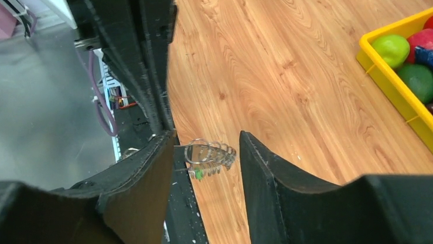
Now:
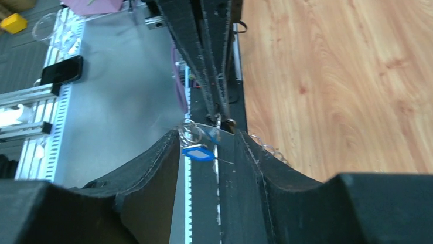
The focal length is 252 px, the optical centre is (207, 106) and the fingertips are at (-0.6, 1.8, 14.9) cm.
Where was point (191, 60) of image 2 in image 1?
[135, 80]
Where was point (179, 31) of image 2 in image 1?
[122, 52]
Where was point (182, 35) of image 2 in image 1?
[125, 56]
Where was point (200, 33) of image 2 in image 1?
[143, 53]
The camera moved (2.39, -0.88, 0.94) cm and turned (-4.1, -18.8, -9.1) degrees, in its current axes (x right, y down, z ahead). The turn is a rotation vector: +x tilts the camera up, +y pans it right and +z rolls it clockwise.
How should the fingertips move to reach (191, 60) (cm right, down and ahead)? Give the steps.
Match in image 1: (135, 80)
Lens distortion: small
Without the rotation = (135, 80) rotated by (4.1, 18.8, 9.1) degrees = (225, 58)
Disparity in x = 225 - 191 = 34 px
Pixels from centre = 225 - 207 = 18 px
Depth = (focal length · move right - pixels from centre · move ahead) / disparity = (252 · 2.39 - 18 · 0.94) / 34 = (602.28 - 16.92) / 34 = 585.36 / 34 = 17.2 cm
Right of the camera = (x - centre x) · depth / focal length = (191 - 207) · 17.2 / 252 = -1.1 cm
Down from the camera = (y - centre y) · depth / focal length = (60 - 106) · 17.2 / 252 = -3.1 cm
Offset = (right, down, depth) - fingertips = (-1.1, -3.1, 17.2) - (-0.6, 1.8, 14.9) = (-0.5, -4.9, 2.3) cm
Is that point where the fingertips would close? no
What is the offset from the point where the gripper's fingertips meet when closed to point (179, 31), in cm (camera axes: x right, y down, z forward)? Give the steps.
Match in image 1: (122, 52)
Lens distortion: small
Without the rotation = (122, 52) rotated by (4.1, 18.8, 9.1) degrees = (217, 30)
Disparity in x = 217 - 179 = 38 px
Pixels from centre = 217 - 207 = 10 px
Depth = (focal length · move right - pixels from centre · move ahead) / disparity = (252 · 2.39 - 10 · 0.94) / 38 = (602.28 - 9.4) / 38 = 592.88 / 38 = 15.6 cm
Right of the camera = (x - centre x) · depth / focal length = (179 - 207) · 15.6 / 252 = -1.7 cm
Down from the camera = (y - centre y) · depth / focal length = (31 - 106) · 15.6 / 252 = -4.6 cm
Offset = (right, down, depth) - fingertips = (-1.7, -4.6, 15.6) - (-0.6, 1.8, 14.9) = (-1.1, -6.4, 0.7) cm
Is that point where the fingertips would close? no
